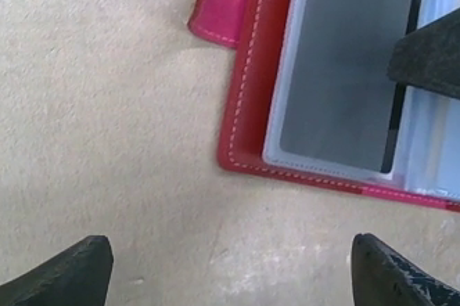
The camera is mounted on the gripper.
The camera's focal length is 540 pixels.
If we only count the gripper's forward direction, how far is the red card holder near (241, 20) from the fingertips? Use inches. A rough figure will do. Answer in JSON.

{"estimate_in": 3}

